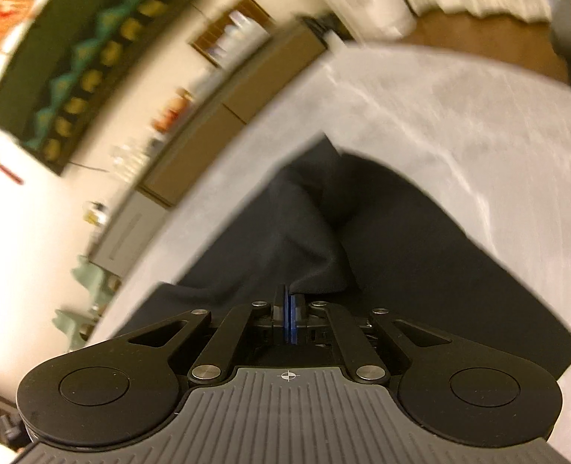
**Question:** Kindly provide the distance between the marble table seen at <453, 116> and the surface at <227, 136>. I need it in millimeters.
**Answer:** 1211 mm

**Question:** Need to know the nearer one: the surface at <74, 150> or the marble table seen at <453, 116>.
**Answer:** The marble table seen at <453, 116>

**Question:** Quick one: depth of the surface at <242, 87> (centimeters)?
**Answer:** 115.4 cm

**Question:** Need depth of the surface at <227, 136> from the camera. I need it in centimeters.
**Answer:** 127.2 cm

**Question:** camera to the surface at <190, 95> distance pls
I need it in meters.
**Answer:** 1.256 m

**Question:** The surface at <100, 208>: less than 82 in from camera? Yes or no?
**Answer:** Yes

